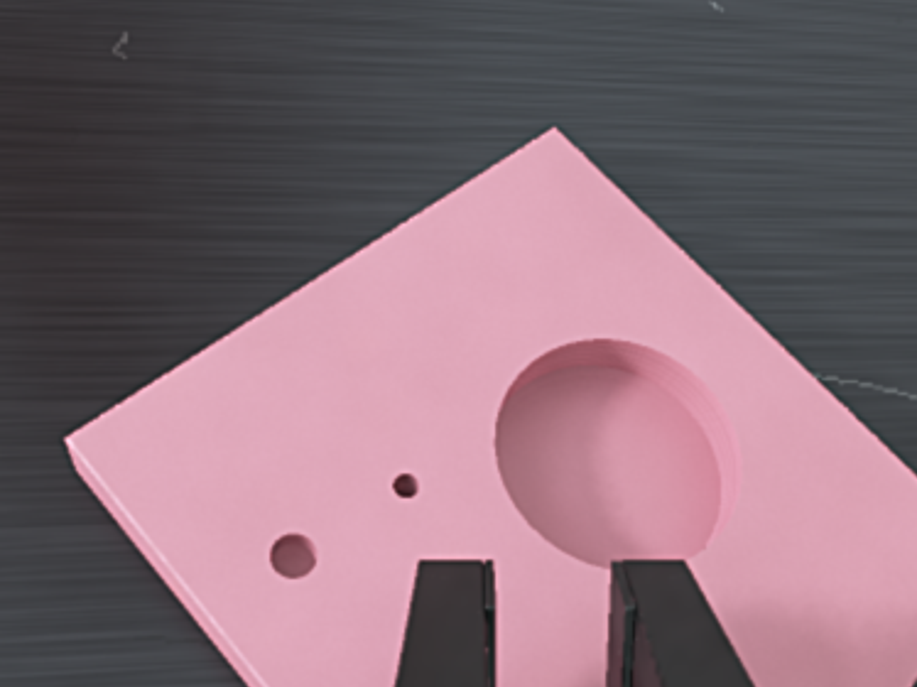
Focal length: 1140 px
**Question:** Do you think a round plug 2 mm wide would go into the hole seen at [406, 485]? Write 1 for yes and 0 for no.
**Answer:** 1

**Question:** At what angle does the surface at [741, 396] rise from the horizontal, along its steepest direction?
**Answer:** approximately 0°

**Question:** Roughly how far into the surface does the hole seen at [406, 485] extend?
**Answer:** approximately 8 mm

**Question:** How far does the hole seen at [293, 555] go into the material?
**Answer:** approximately 5 mm

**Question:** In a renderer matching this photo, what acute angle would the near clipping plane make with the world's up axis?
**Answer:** approximately 59°

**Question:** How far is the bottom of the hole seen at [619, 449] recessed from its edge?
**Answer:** approximately 11 mm

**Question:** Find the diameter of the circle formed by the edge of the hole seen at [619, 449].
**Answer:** approximately 46 mm

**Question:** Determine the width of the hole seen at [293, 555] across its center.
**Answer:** approximately 8 mm

